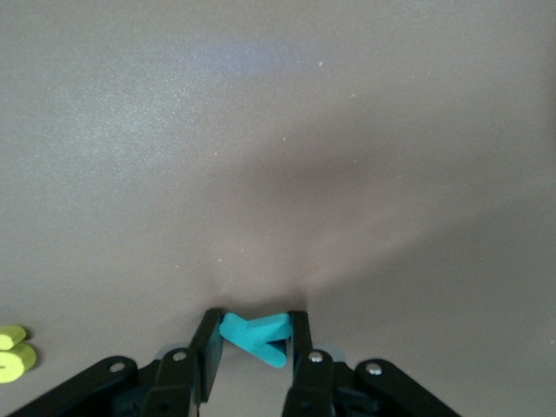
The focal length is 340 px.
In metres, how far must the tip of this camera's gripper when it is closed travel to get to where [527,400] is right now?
0.137

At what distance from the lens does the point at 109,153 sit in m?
0.142

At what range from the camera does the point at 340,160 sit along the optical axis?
143 mm

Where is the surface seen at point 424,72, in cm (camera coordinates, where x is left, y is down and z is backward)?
(-5.9, -5.6, -13.6)

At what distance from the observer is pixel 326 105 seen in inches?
5.44

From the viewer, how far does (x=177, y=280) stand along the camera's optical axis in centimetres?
15.3

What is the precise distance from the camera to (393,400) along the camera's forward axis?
0.310 ft

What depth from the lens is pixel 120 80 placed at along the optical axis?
0.447 ft

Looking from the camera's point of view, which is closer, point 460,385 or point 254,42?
point 254,42

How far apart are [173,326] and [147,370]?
0.039 meters

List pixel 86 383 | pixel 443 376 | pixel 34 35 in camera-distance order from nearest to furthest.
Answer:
pixel 86 383, pixel 34 35, pixel 443 376

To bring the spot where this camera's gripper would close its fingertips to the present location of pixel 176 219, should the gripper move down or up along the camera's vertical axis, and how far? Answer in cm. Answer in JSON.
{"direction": "up", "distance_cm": 5.6}

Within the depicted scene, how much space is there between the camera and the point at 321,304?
0.155m

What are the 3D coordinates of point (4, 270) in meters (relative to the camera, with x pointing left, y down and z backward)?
(0.125, 0.028, -0.152)

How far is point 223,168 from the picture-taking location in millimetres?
143

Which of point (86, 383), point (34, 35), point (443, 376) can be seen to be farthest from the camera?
point (443, 376)

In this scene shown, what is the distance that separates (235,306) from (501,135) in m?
0.138

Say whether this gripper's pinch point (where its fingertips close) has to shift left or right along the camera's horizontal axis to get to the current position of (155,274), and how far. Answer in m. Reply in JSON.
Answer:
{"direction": "left", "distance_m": 0.046}

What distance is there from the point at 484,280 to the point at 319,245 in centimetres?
7.8

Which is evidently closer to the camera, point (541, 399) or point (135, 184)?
point (135, 184)

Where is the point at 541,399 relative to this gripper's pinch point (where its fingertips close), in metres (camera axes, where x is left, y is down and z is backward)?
(-0.139, 0.033, -0.001)

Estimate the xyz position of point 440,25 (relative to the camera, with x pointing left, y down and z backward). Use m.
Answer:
(-0.064, -0.073, -0.132)

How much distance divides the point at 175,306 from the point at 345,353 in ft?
0.272

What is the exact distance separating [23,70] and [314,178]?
127 millimetres

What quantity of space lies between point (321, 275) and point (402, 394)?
0.063m

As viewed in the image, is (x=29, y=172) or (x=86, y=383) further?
(x=29, y=172)

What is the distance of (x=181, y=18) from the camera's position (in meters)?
0.132
